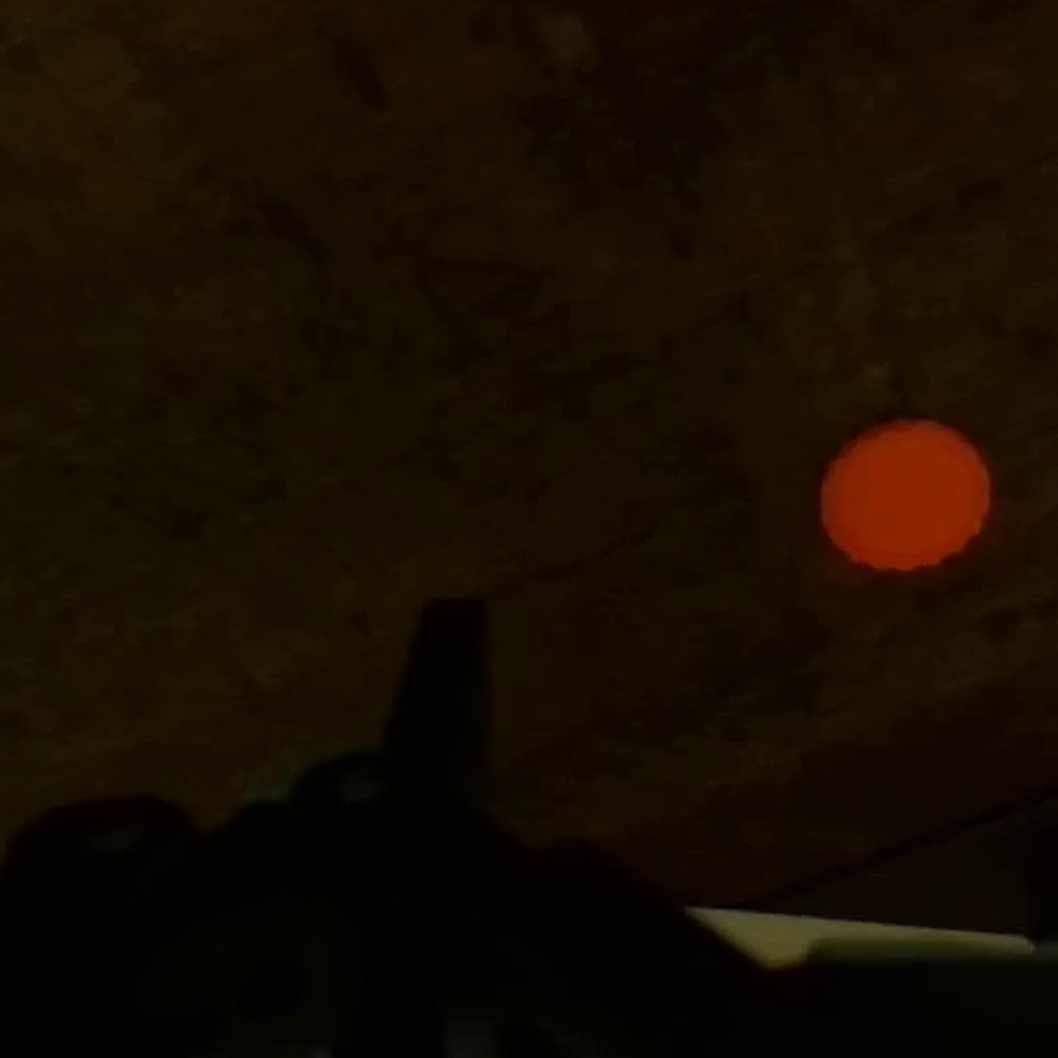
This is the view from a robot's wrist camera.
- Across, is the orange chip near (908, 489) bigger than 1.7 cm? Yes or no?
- yes
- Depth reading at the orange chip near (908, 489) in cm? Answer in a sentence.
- Measured from the camera, the orange chip near (908, 489) is 25.7 cm away.
